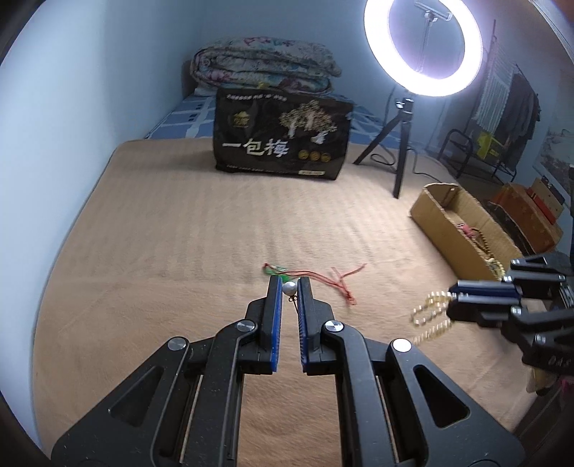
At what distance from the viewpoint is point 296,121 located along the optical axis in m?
0.341

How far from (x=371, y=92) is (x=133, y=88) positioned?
1.687m

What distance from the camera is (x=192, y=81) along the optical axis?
89.9cm

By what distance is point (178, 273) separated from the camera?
22.0cm

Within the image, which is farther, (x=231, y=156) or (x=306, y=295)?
(x=231, y=156)

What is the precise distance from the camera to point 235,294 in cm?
21.7

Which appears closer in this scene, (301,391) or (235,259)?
(301,391)

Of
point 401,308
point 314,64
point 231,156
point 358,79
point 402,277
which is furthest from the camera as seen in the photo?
point 358,79

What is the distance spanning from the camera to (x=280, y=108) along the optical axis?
325 millimetres

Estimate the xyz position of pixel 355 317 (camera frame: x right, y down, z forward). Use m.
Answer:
(0.072, 0.097, 0.215)

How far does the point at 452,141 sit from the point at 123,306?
7.737 ft

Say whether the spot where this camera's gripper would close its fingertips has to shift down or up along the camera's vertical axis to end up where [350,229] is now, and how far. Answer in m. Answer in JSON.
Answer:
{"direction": "up", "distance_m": 0.031}

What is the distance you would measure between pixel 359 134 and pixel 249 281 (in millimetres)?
675

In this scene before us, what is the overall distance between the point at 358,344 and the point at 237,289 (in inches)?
6.87

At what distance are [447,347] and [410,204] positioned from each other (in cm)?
29.3

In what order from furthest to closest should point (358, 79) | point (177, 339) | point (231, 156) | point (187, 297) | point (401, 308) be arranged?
1. point (358, 79)
2. point (231, 156)
3. point (401, 308)
4. point (187, 297)
5. point (177, 339)

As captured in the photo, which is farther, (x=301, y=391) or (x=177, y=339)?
(x=301, y=391)

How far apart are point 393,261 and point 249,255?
19.3cm

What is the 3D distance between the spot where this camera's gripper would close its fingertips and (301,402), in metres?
0.119

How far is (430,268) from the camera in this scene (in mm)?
277

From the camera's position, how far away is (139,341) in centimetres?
15.6

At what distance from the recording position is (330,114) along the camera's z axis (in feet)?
1.102

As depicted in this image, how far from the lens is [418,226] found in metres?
0.347

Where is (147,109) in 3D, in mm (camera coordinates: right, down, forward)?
(-423, -352, 497)

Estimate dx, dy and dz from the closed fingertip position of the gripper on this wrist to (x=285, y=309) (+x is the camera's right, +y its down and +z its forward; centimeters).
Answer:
(-0.2, 4.9, 8.5)

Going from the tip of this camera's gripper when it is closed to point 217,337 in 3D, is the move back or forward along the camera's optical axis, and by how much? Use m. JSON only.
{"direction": "back", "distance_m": 0.060}

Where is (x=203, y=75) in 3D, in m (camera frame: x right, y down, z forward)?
(-0.384, -0.690, 0.780)
